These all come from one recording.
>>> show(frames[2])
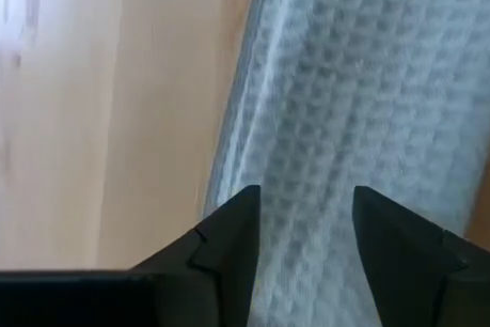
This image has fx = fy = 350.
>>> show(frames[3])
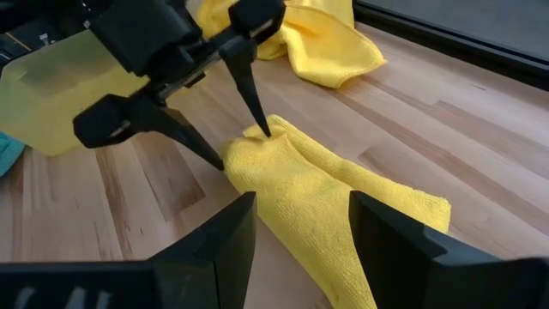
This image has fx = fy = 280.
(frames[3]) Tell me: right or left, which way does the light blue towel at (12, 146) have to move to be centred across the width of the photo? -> right
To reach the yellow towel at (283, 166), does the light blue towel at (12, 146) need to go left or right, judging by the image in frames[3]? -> right
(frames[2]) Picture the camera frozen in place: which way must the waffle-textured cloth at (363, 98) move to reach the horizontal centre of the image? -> left
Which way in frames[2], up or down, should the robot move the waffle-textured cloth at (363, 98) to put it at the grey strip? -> down
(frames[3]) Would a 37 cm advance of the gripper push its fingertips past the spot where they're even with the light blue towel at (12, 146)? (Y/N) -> Y.
